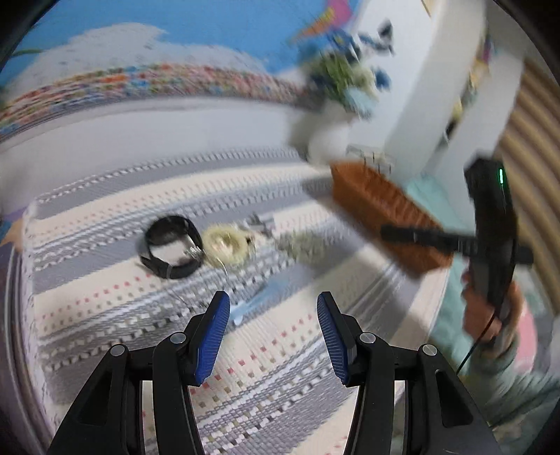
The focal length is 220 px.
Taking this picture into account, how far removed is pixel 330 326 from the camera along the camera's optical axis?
89mm

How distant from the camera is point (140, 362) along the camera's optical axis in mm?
60

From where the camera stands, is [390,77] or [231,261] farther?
[390,77]

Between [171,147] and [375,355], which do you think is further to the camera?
[171,147]

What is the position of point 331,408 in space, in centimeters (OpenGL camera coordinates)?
(5.2, -15.6, -14.9)

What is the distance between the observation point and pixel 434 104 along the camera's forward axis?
613 mm

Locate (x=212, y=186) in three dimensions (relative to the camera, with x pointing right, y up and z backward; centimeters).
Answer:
(-10.0, 8.5, -32.8)

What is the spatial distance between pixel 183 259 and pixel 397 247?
335 millimetres

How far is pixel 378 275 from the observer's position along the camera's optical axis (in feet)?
0.975

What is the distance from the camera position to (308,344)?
0.636 feet

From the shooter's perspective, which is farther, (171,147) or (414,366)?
(171,147)

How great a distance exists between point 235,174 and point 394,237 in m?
0.285

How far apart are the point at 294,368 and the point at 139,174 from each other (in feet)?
1.110

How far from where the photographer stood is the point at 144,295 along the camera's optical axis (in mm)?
178

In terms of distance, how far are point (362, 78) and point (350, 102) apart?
0.090 meters

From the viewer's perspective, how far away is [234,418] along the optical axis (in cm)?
12.7

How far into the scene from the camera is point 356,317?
0.762 feet

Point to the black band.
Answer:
[172, 247]
